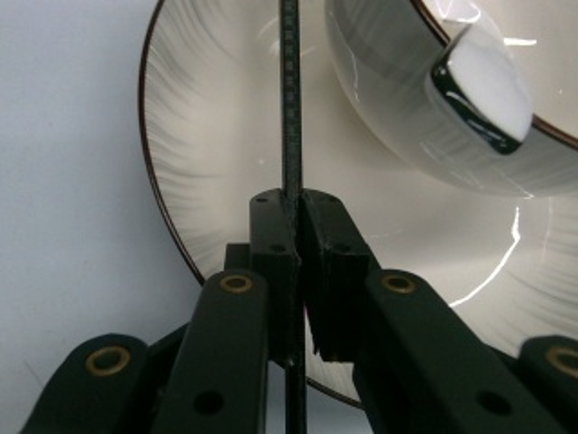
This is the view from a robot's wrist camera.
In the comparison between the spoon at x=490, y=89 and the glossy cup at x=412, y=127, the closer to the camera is the spoon.
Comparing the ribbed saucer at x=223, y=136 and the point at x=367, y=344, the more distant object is the ribbed saucer at x=223, y=136.
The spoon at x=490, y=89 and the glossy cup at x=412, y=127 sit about 4.2 cm from each other.
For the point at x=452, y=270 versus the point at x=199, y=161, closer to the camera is the point at x=199, y=161.
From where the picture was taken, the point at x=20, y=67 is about 12.6 cm away.
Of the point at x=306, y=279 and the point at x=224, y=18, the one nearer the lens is the point at x=306, y=279.
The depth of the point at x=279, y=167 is 14.0 cm.
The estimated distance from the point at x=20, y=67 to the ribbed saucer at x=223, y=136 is 7.3 cm.
